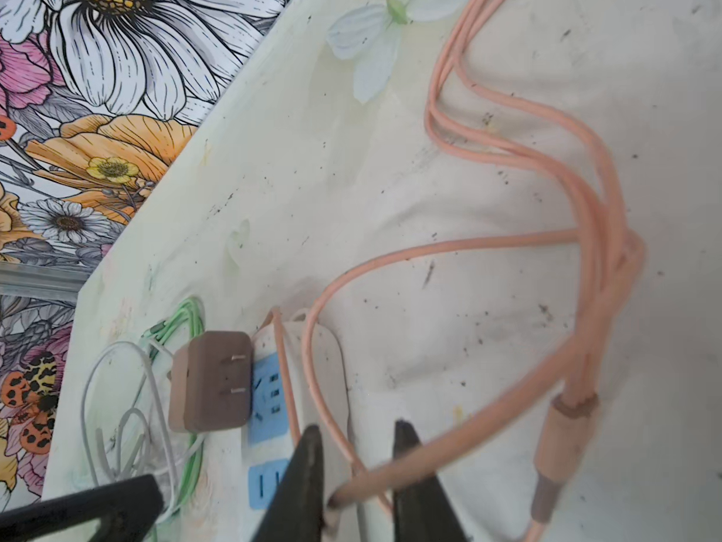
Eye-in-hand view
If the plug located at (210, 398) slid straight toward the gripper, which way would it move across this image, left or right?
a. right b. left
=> a. right
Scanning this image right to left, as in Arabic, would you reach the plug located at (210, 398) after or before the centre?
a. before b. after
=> b. after
